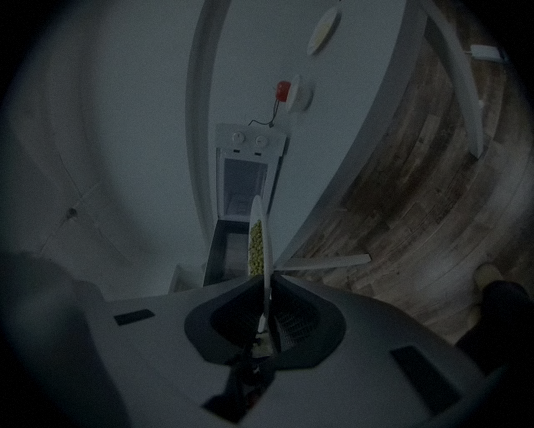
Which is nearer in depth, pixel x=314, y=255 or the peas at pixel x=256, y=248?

peas at pixel x=256, y=248

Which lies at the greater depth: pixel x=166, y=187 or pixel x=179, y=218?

pixel x=179, y=218

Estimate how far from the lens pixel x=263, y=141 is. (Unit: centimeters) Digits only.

38.4

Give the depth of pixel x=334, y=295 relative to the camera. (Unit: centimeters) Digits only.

6.4

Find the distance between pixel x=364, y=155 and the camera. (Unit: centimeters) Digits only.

14.9

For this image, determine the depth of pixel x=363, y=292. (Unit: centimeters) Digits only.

69.1

